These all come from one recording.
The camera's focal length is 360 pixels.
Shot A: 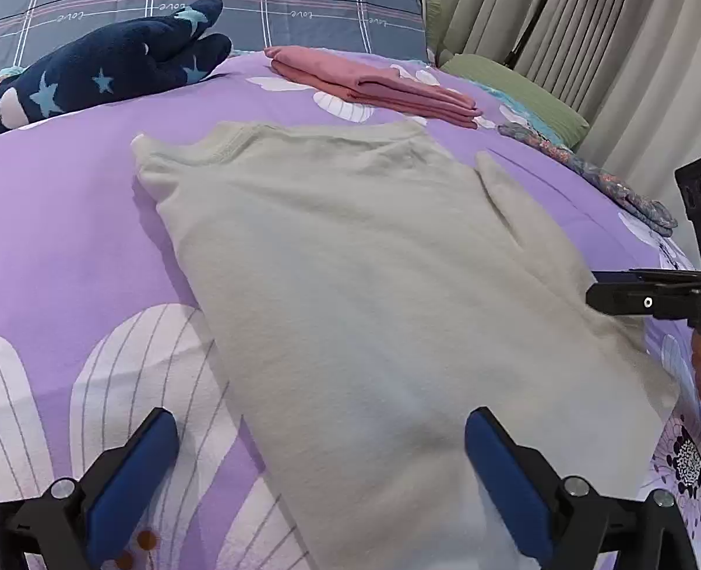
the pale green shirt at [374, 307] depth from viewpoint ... 144 millimetres
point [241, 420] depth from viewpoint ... 98 millimetres
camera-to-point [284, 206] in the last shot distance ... 175 millimetres
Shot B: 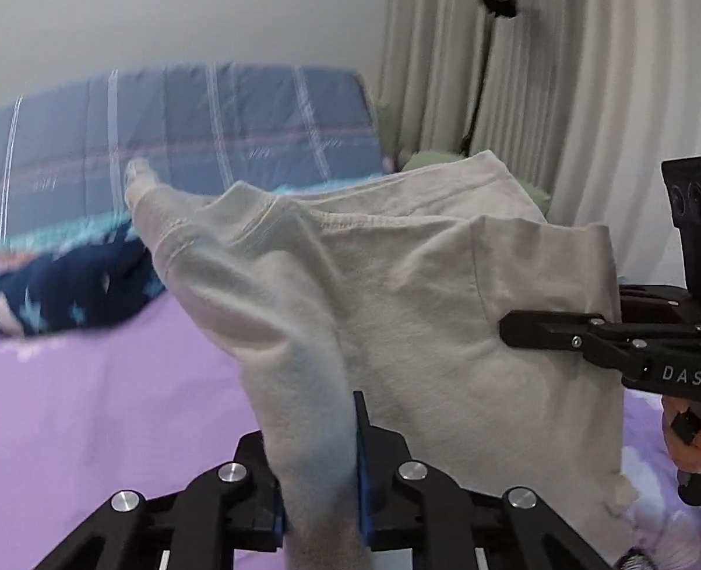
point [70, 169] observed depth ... 664 millimetres
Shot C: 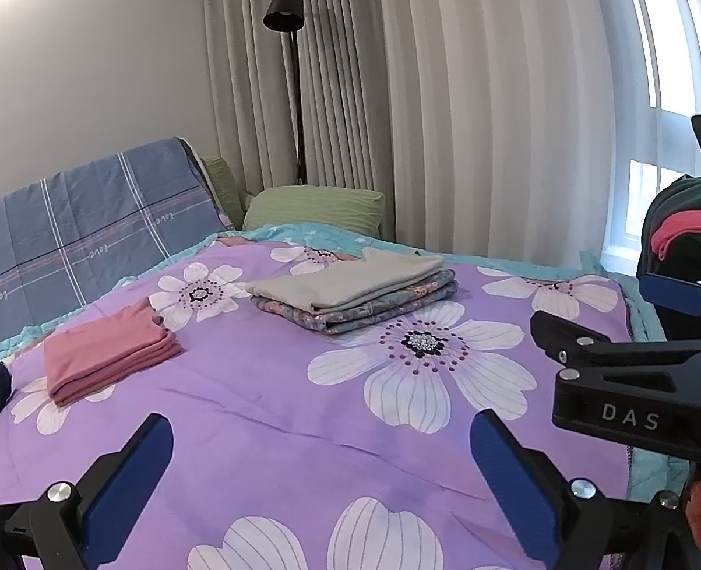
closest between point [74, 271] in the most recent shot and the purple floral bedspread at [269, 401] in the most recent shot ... The purple floral bedspread at [269, 401] in the most recent shot
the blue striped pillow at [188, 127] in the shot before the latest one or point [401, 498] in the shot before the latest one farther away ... The blue striped pillow at [188, 127] in the shot before the latest one
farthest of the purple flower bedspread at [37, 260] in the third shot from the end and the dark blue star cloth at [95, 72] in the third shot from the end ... The dark blue star cloth
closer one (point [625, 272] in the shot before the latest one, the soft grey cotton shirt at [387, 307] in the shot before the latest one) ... The soft grey cotton shirt at [387, 307] in the shot before the latest one
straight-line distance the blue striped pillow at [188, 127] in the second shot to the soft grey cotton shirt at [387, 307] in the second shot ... 982 millimetres
